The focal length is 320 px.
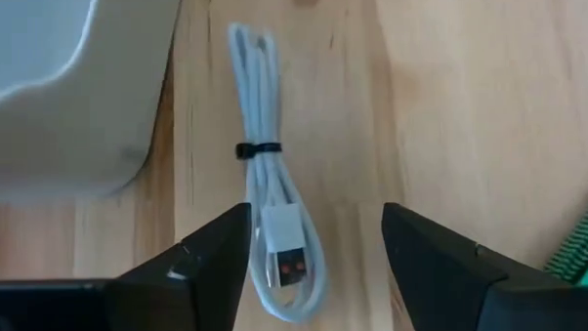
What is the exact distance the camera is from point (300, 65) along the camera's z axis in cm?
14.5

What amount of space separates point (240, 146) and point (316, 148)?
0.110ft

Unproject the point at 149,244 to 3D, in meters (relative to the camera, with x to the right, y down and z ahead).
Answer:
(-0.061, 0.034, 0.134)

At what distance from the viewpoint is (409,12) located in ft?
0.483

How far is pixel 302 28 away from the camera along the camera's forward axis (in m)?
0.148

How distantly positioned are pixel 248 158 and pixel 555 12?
156 mm

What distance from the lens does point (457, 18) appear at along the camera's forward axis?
0.146 meters

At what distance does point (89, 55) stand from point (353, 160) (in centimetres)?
10.0

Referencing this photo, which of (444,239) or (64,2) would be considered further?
(64,2)

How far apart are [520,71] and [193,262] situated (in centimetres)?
15.7

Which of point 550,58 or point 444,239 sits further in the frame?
point 550,58

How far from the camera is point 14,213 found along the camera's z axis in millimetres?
138

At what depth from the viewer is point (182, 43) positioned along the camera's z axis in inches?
5.84

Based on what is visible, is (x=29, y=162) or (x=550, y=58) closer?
(x=29, y=162)

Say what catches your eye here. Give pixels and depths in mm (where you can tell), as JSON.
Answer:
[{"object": "grey bin", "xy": [49, 84], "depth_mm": 75}, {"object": "coiled white USB cable", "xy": [271, 172]}]

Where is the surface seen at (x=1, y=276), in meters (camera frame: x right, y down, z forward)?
(-0.124, 0.047, 0.134)

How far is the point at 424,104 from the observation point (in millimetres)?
140

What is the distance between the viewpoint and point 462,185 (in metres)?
0.134
